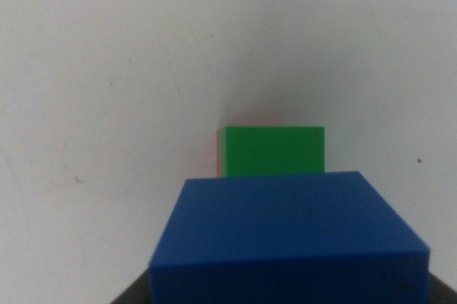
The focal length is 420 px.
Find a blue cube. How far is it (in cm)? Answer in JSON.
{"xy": [286, 253], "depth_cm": 8.7}
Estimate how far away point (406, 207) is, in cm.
32.2
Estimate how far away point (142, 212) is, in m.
0.288
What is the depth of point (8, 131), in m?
0.271
